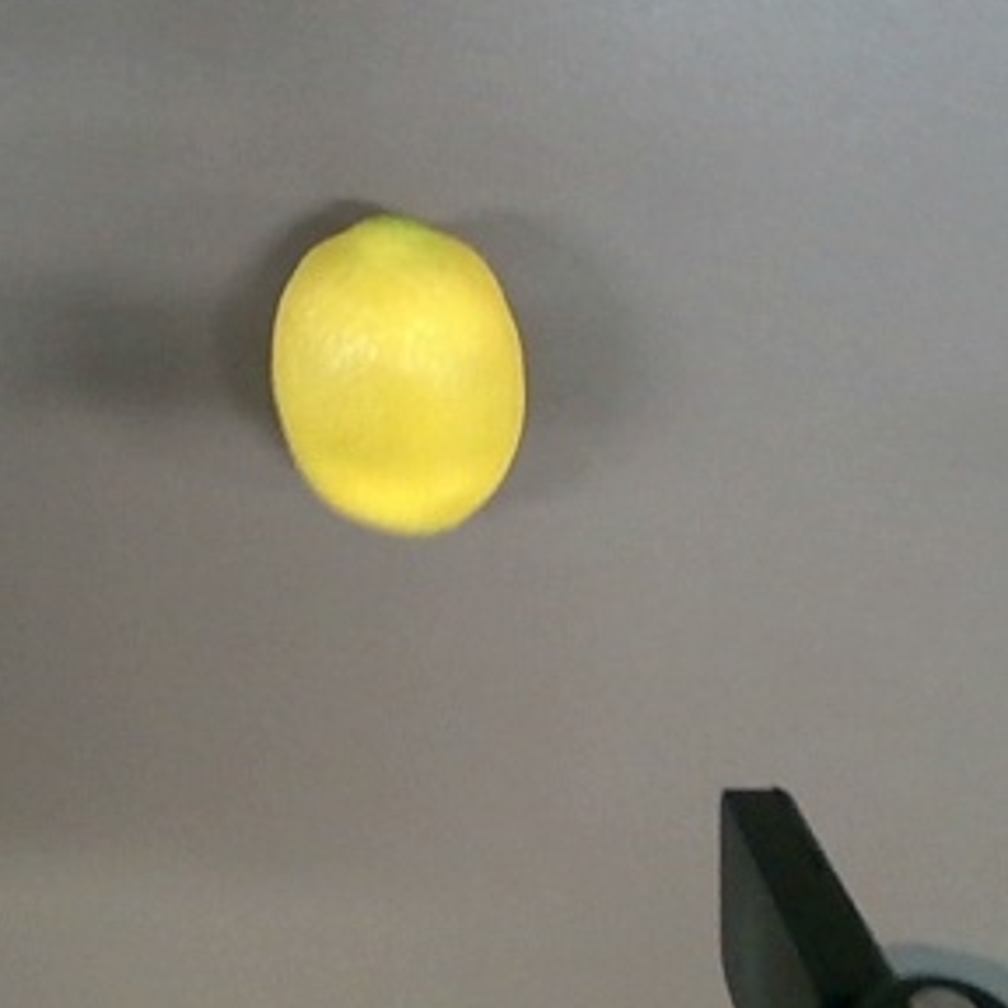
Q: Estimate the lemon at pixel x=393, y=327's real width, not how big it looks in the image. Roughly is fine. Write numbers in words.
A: Six centimetres.
